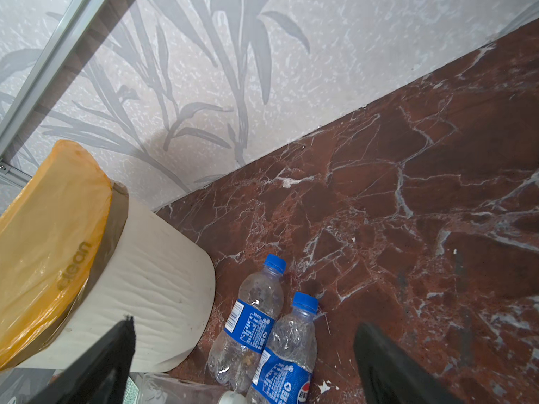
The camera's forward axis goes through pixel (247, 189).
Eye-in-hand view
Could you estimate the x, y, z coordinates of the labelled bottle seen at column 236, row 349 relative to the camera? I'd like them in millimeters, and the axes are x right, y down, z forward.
-5, 172, 287
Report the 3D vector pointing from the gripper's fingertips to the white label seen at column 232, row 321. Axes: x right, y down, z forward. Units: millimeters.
-10, 100, 211
